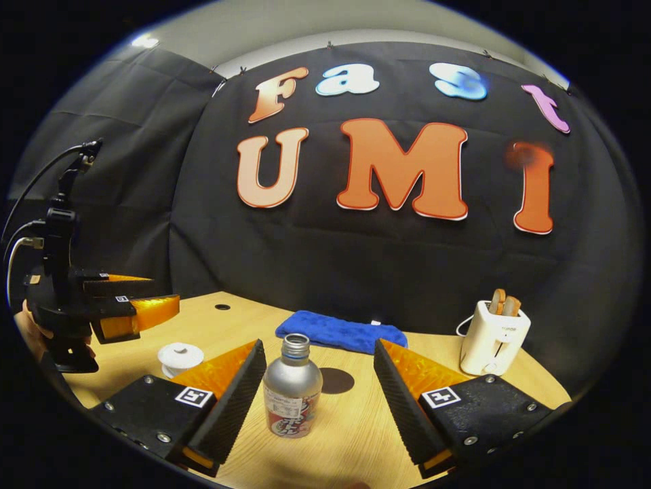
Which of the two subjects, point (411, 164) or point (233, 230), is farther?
point (233, 230)

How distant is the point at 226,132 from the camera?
63.0 centimetres

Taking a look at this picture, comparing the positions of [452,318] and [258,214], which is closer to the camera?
[452,318]

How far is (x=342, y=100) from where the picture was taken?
48.3 centimetres

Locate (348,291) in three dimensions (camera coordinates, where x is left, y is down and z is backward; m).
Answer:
(-0.055, 0.128, -0.505)

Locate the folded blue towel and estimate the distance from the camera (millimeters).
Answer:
(341, 332), 430 millimeters

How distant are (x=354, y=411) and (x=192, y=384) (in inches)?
9.50

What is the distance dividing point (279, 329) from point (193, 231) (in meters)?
0.488

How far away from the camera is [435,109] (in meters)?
0.390

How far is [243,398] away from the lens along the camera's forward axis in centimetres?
7.9

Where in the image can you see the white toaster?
(494, 337)

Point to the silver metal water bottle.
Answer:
(291, 396)

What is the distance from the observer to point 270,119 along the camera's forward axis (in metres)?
0.566

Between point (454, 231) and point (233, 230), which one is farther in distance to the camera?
point (233, 230)

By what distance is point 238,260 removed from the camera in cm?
62.0

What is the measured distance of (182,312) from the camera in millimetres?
431

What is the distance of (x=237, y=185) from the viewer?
601 millimetres

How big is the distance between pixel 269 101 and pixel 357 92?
1.040 ft

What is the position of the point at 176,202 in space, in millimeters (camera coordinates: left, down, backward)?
(538, -177, -639)

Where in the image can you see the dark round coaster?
(337, 380)

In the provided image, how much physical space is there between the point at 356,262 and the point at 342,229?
9.0 cm
